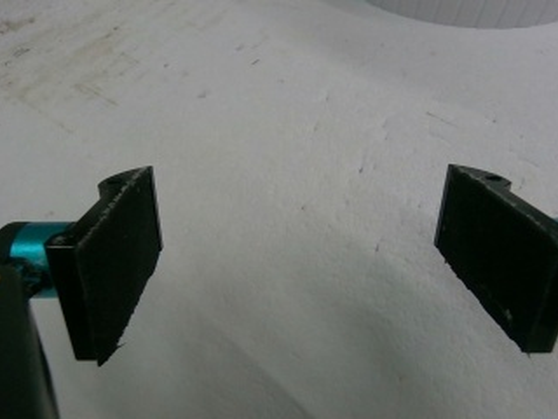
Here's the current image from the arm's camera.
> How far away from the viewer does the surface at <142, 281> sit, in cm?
9.2 centimetres
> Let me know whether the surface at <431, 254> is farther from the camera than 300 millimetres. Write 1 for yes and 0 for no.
0
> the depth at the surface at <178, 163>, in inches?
5.8 inches
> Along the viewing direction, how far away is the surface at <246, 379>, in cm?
10.3 centimetres
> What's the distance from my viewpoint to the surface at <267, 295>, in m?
0.116 metres
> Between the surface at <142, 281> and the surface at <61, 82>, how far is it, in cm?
13.6 centimetres
